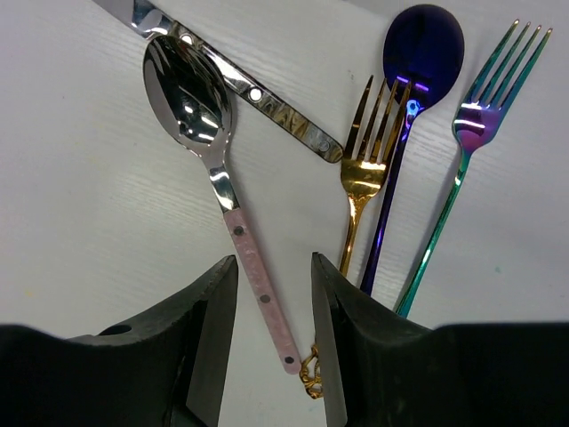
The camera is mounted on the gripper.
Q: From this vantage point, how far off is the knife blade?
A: 7.6 inches
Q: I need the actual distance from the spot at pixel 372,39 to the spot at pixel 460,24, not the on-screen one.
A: 1.8 inches
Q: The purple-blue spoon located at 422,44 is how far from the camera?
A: 6.8 inches
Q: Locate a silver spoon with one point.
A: 189,89
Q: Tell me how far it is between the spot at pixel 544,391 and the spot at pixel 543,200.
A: 8.1 inches
